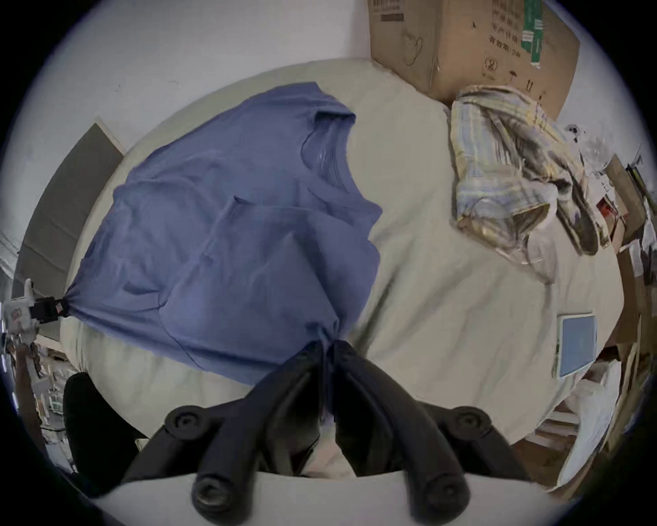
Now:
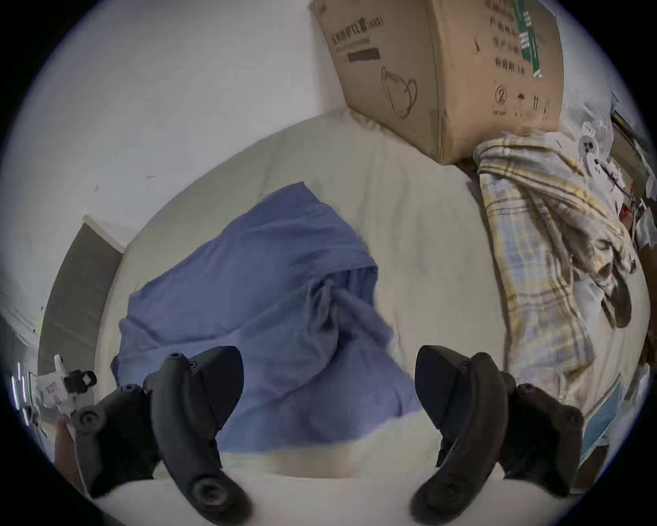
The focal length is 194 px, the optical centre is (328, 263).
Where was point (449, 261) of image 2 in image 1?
[411, 130]
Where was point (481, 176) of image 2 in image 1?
[456, 102]
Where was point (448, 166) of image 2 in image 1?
[434, 99]
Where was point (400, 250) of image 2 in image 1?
[375, 118]
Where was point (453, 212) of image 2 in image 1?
[425, 114]
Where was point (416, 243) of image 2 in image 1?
[388, 118]
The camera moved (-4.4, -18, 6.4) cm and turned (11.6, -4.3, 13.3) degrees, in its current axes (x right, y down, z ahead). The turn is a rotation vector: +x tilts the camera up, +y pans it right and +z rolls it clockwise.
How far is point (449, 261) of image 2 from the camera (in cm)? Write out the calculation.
In image 1: (411, 130)
Lens distortion: too large to triangulate
Depth by eye ≈ 20.7 cm
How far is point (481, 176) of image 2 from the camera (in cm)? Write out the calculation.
In image 1: (456, 102)
Lens distortion: too large to triangulate
Depth by eye ≈ 22.5 cm
